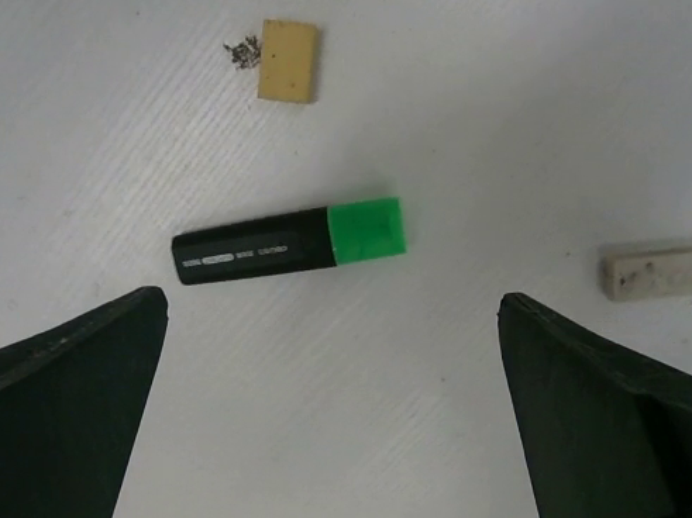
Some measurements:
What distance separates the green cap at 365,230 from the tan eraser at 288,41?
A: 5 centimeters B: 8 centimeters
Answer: B: 8 centimeters
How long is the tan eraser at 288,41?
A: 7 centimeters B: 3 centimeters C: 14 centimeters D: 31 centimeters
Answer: B: 3 centimeters
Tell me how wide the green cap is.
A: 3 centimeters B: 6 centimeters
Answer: A: 3 centimeters
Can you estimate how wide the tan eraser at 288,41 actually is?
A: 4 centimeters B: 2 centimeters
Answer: B: 2 centimeters
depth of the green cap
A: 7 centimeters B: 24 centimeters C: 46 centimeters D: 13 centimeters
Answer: B: 24 centimeters
